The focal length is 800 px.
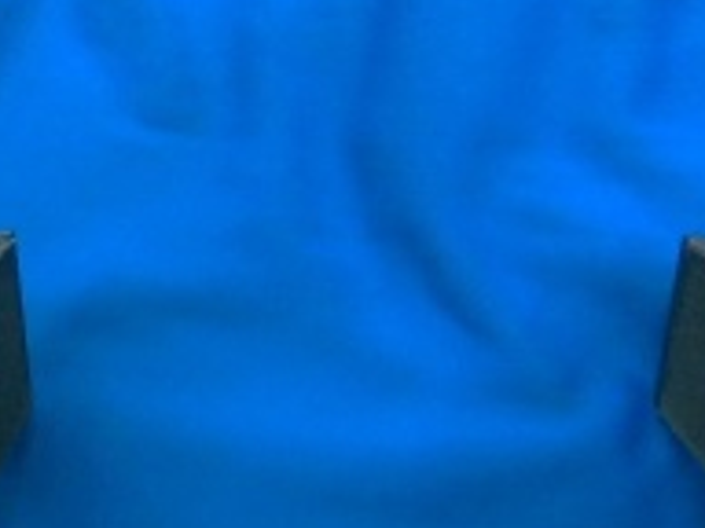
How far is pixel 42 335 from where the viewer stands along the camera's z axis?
0.091 m

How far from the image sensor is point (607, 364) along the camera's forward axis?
0.095 metres

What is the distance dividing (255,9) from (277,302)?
0.049m

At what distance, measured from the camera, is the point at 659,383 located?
0.309 ft

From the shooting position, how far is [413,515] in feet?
0.279

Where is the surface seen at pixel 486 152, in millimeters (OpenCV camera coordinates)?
(17, -15, 106)

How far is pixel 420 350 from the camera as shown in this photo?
94 mm

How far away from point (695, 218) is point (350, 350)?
0.154 feet

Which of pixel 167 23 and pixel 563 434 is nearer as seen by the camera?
pixel 563 434

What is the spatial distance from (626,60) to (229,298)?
6.5 centimetres

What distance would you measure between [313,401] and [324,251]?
0.75 inches

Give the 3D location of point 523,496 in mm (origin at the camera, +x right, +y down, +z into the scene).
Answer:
(18, 24, 87)

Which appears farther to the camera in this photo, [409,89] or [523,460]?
[409,89]

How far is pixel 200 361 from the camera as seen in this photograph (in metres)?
0.091

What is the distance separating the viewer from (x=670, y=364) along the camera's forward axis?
0.302ft

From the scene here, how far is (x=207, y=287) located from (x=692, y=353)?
2.12 inches

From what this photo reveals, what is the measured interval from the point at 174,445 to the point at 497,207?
4.9cm

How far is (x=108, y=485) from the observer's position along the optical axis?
84 millimetres

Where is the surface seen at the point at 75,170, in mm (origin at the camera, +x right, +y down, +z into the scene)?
(-36, -12, 101)

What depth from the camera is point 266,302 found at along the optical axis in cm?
9.5
